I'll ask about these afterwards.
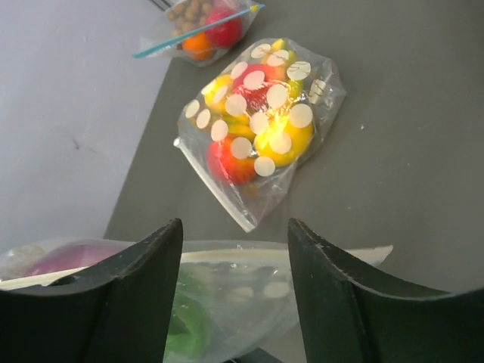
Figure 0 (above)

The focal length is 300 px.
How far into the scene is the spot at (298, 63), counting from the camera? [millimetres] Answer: about 372 mm
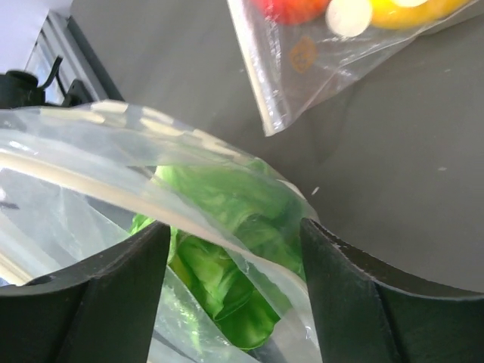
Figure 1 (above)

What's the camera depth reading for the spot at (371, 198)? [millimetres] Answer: about 220 mm
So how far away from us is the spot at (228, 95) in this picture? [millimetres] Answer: about 304 mm
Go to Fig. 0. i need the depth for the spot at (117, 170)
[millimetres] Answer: about 821 mm
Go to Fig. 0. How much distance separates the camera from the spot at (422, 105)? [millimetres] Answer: about 337 mm
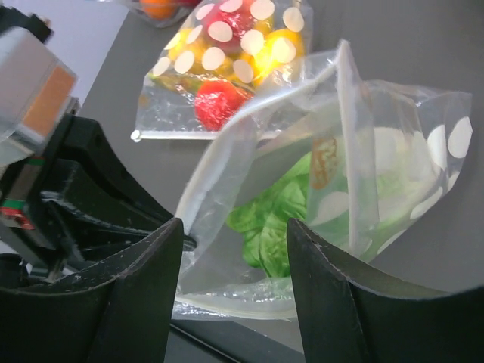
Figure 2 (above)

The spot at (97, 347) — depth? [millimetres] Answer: about 63 mm
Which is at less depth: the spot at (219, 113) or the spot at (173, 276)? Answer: the spot at (173, 276)
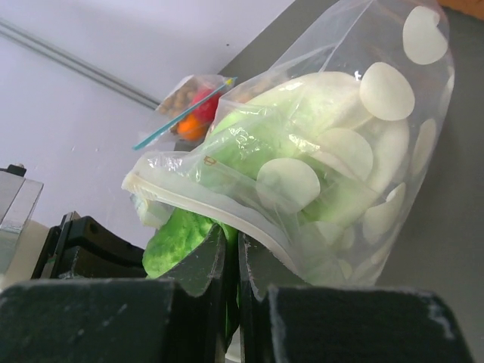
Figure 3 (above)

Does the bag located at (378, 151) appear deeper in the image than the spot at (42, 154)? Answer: no
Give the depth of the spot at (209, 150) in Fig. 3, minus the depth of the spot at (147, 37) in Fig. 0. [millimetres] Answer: -449 mm
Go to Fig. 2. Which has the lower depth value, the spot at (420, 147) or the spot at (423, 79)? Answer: the spot at (420, 147)
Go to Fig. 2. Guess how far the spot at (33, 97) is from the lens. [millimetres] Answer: about 101 mm
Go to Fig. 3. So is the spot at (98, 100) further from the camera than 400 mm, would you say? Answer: yes
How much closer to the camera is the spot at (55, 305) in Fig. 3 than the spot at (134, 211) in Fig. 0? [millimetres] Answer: 641 mm
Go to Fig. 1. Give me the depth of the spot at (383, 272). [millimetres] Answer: about 82 mm
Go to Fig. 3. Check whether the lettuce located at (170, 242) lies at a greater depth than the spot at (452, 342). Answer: yes
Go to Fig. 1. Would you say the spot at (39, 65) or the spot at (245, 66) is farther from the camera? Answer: the spot at (39, 65)
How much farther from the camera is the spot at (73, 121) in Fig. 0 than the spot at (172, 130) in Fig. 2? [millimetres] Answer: 329 mm
